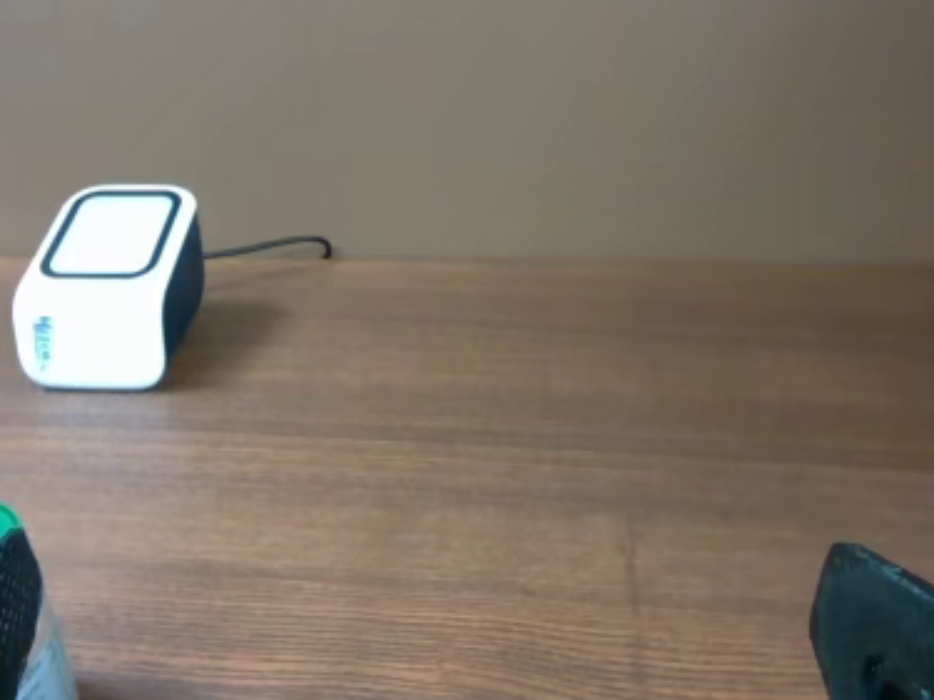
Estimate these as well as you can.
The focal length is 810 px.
Operator: How far is the small white scanner displaced sideways from the gripper fingers? (in cm) Just the number. Use signs: + is right.
Robot: -18.4
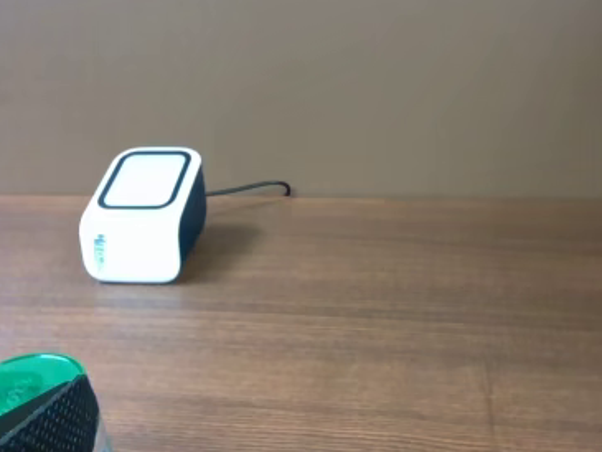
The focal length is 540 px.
Operator: How far is the small white scanner displaced sideways from the gripper fingers? (in cm) Just the number. Positive means right.
Robot: -18.4
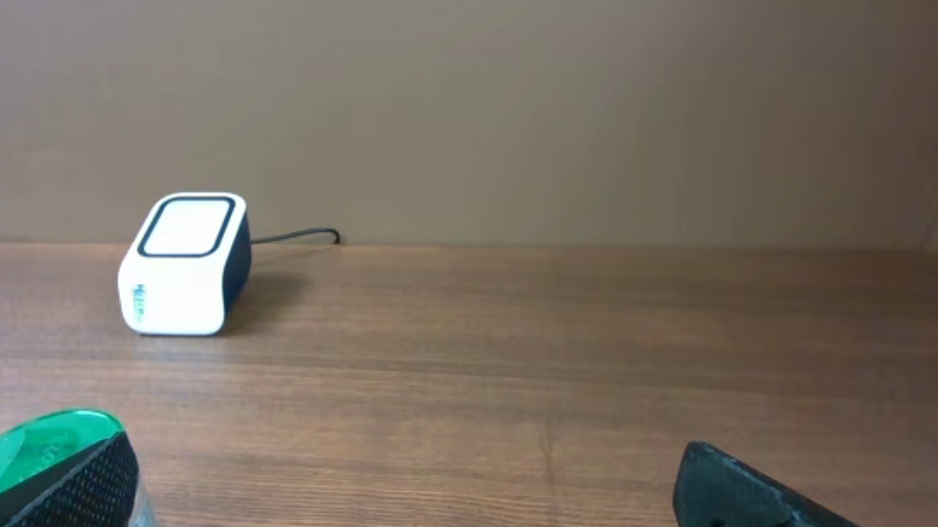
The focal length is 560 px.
Operator: How far is the green-lidded jar displaced sideways from the gripper fingers? (in cm) Just the number. Positive means right.
Robot: -15.9
